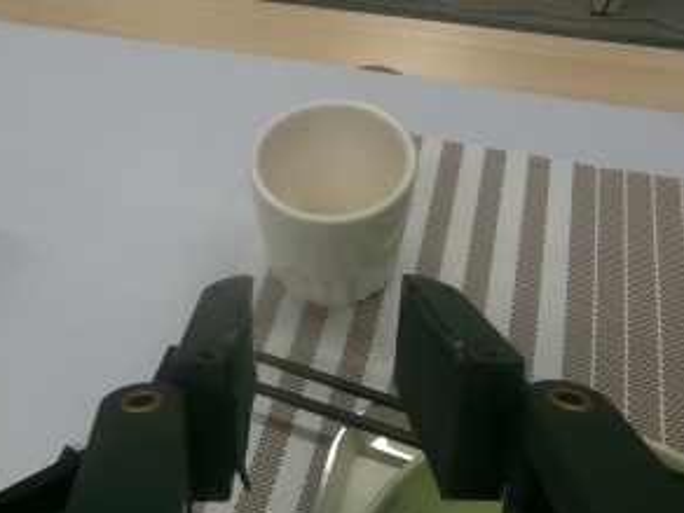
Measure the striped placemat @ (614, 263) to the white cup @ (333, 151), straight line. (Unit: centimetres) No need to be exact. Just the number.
14
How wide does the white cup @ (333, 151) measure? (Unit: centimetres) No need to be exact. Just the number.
6
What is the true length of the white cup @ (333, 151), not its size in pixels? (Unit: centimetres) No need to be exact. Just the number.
9
